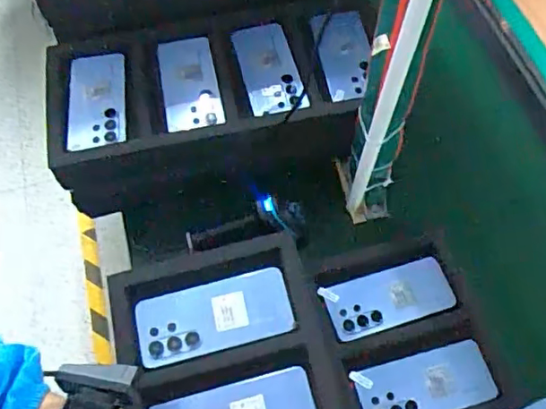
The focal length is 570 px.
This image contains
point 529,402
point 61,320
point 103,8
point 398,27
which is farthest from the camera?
point 61,320

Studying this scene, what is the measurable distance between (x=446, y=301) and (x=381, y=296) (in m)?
0.088

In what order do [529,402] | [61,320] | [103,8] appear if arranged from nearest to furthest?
[529,402] → [103,8] → [61,320]

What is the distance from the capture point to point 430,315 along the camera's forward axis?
75.5 centimetres

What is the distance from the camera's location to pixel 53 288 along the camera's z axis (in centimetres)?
154.1

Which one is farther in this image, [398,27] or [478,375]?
[478,375]

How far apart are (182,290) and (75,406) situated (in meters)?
0.209

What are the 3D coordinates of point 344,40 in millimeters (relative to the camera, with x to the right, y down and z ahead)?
(106, -242, 828)

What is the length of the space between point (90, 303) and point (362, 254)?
3.212 ft

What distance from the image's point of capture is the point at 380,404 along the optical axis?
2.306 feet

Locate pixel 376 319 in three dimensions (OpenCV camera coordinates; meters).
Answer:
(0.138, 0.154, 0.757)

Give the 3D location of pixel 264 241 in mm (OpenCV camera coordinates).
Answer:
(-11, 44, 674)

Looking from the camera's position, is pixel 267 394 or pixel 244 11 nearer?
pixel 267 394

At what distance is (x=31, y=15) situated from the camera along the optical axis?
1.864 meters

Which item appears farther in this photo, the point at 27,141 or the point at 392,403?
the point at 27,141

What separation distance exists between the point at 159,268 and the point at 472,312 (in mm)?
416

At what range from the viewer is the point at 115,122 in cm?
76.5

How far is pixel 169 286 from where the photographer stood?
0.653 metres

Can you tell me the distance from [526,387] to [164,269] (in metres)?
0.469

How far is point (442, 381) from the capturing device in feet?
2.353

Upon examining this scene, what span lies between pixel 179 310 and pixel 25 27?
159.5cm

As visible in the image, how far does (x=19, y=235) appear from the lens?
1598 mm

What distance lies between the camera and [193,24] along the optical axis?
33.10 inches
